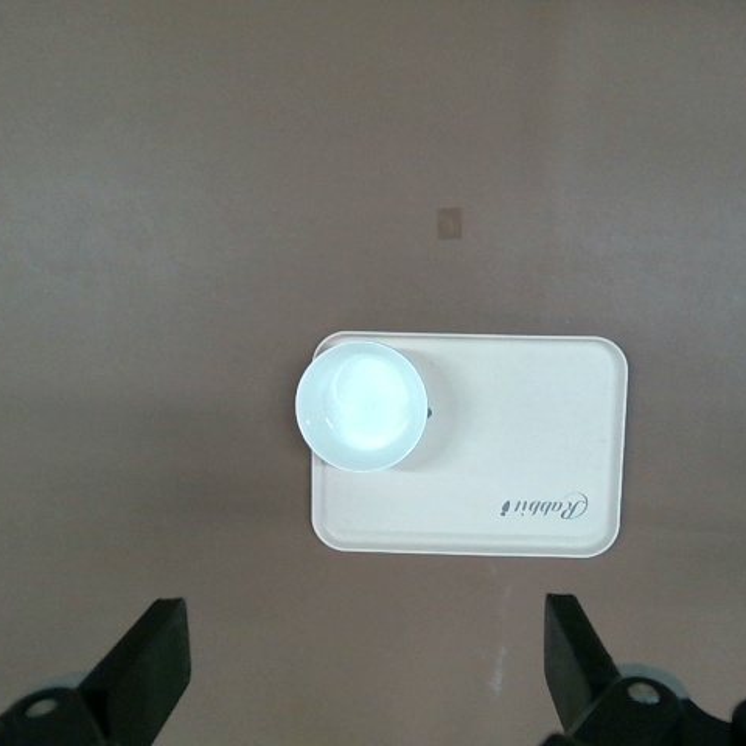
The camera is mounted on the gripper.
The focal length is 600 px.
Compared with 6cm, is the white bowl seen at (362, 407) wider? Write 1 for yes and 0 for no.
1
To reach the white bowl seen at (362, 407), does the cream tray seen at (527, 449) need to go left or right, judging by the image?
left
